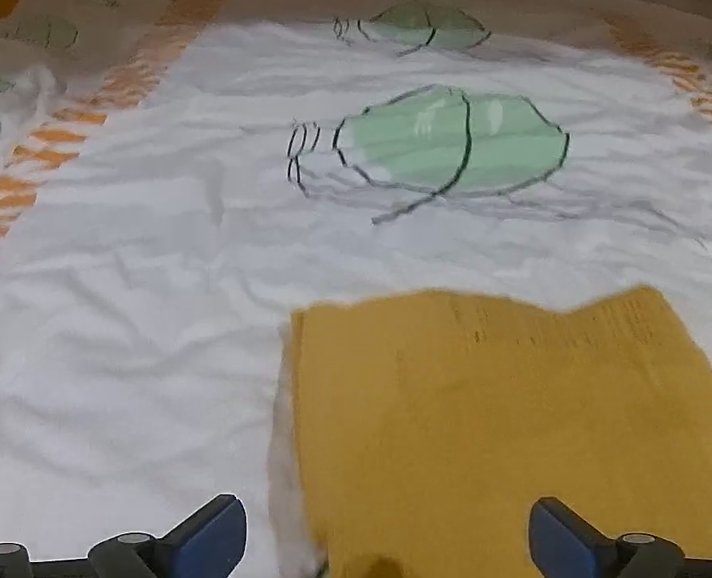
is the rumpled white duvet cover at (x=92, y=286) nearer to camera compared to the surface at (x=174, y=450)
No.

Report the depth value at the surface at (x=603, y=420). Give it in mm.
239

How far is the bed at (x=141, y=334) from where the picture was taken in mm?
327

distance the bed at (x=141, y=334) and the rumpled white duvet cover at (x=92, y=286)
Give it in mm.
64

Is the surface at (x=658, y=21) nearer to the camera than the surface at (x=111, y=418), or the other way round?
surface at (x=111, y=418)

